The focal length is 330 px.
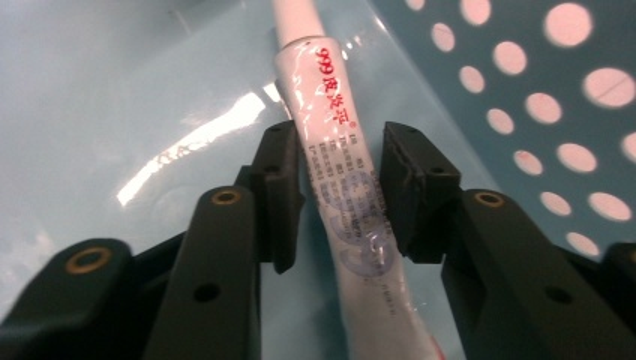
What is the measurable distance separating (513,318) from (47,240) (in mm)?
131

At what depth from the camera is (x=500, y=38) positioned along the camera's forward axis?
0.248 ft

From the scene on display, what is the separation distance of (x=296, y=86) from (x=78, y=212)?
0.082m

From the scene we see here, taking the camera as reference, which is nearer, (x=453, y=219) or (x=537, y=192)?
(x=453, y=219)

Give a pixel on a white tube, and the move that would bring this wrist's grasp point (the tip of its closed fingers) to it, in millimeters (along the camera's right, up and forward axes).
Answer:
[341,186], offset (2, -7, -15)

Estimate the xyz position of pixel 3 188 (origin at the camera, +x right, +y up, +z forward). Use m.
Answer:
(-0.102, -0.003, 0.105)

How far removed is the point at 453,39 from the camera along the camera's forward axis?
89 millimetres

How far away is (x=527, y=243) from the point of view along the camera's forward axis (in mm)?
61

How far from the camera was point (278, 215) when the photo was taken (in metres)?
0.076

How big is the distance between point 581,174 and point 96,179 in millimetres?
140

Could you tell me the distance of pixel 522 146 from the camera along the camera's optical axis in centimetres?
9.1

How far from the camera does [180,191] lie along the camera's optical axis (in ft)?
0.353

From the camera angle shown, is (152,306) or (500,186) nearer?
(152,306)

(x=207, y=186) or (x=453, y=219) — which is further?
(x=207, y=186)

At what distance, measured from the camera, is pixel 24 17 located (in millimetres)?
105

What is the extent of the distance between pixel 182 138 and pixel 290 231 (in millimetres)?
55

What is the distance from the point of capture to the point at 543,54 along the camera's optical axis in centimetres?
6.9

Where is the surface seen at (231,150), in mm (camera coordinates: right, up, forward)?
(-29, 10, 109)
